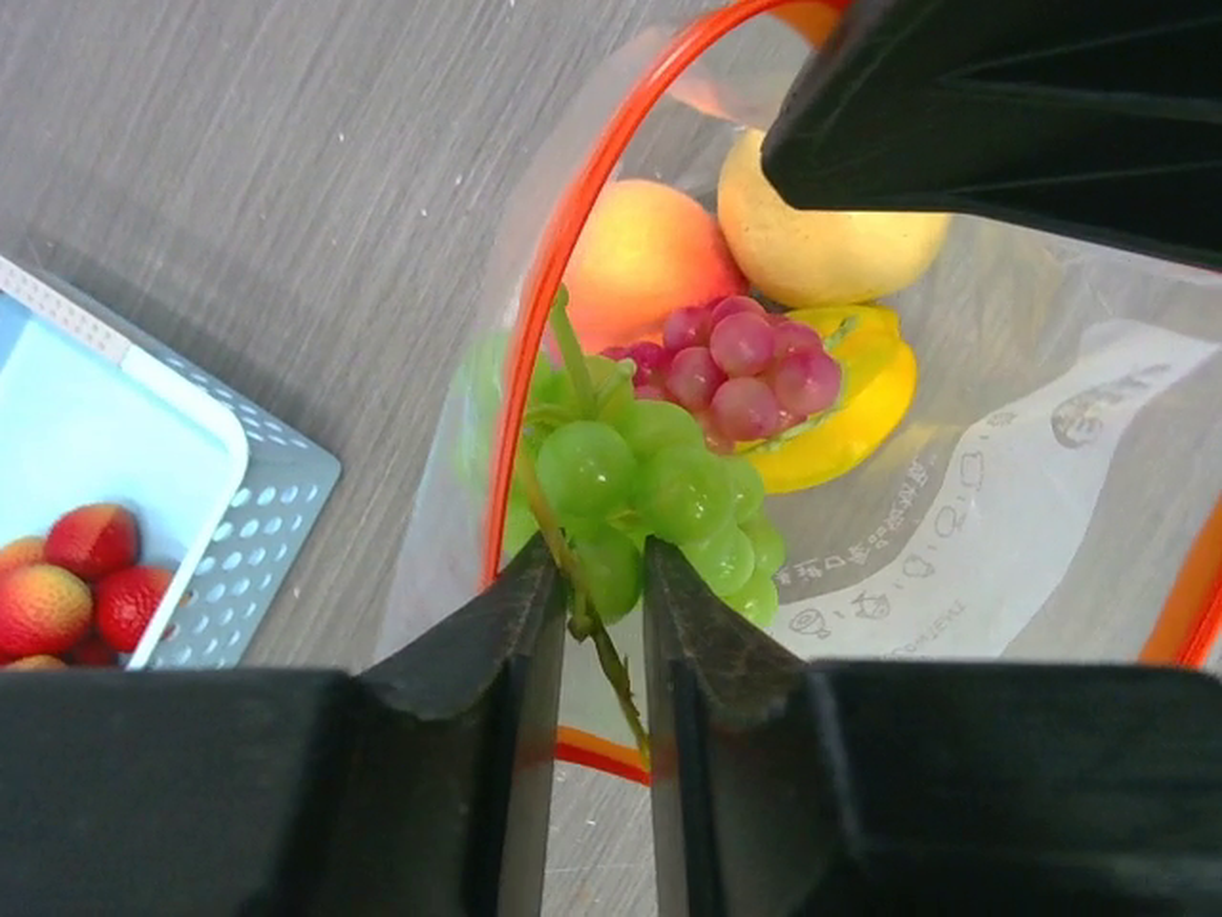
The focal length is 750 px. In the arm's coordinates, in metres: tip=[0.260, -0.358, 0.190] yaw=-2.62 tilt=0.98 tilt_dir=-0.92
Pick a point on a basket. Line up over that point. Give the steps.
Basket: at (107, 419)
Spot straight below the gripper: (600, 546)
Gap right in the picture ≈ -0.284 m
Gap up in the picture ≈ 0.055 m
Picture right, in the arm's axes = (cos(yaw), sin(yaw)) = (cos(-2.62), sin(-2.62)) = (-0.867, -0.498)
Picture up, in the arm's axes = (-sin(yaw), cos(yaw)) = (0.498, -0.867)
Move = gap right · picture right + gap up · picture up = -0.284 · (-0.867, -0.498) + 0.055 · (0.498, -0.867) = (0.274, 0.094) m
New position = tip + move = (0.260, -0.358) + (0.274, 0.094) = (0.534, -0.264) m
Length of the move = √(0.274² + 0.094²) = 0.290 m
Lined up before moving (within 0.02 m)? 0.290 ≥ 0.02, so no
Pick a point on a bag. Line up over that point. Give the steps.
Bag: at (1024, 524)
Spot straight below the gripper: (600, 546)
Gap right in the picture ≈ 0.135 m
Gap up in the picture ≈ 0.006 m
Picture right, in the arm's axes = (cos(yaw), sin(yaw)) = (cos(-2.62), sin(-2.62)) = (-0.867, -0.498)
Picture up, in the arm's axes = (-sin(yaw), cos(yaw)) = (0.498, -0.867)
Move = gap right · picture right + gap up · picture up = 0.135 · (-0.867, -0.498) + 0.006 · (0.498, -0.867) = (-0.114, -0.072) m
New position = tip + move = (0.260, -0.358) + (-0.114, -0.072) = (0.146, -0.430) m
Length of the move = √((-0.114)² + (-0.072)²) = 0.135 m
Lined up before moving (within 0.02 m)? 0.135 ≥ 0.02, so no
